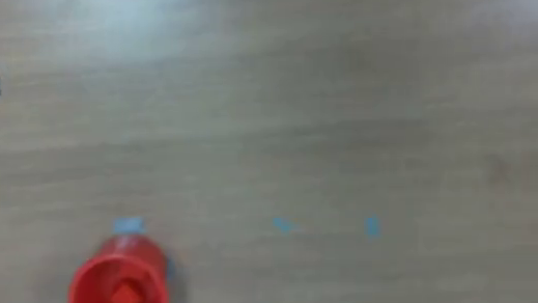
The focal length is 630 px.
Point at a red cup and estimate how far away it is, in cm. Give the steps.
Location: (117, 295)
Opposite edges: (69, 290), (167, 290)
Size in pixels = 167 - 69 = 98 px
Real size: about 9.3 cm
Distance from the camera = focal length * real size / size in pixels = 630 * 9.3 / 98 = 59.8 cm
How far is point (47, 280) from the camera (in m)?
0.682
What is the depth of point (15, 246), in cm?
67.5
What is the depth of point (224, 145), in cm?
64.3
